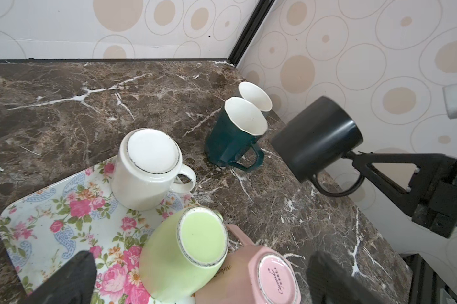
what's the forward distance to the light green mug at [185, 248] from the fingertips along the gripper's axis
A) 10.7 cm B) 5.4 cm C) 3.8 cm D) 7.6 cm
D
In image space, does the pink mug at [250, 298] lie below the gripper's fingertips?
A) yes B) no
A
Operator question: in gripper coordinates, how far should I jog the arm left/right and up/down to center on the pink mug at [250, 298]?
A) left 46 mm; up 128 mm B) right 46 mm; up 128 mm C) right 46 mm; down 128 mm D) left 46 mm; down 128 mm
C
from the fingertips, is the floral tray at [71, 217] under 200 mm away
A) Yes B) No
B
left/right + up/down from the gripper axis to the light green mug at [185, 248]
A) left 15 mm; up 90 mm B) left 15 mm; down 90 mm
B
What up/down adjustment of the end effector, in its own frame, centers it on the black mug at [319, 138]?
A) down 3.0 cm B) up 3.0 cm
A
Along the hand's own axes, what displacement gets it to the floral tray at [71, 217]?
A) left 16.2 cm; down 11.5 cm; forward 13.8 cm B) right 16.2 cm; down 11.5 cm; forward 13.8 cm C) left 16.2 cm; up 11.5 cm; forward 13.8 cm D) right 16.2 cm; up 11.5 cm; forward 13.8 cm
A
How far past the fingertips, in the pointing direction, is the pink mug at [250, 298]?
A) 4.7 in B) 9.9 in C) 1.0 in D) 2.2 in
D
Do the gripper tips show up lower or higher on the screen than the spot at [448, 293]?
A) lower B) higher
B
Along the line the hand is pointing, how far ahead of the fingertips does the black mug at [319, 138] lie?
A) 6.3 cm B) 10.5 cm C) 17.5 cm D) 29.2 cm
C
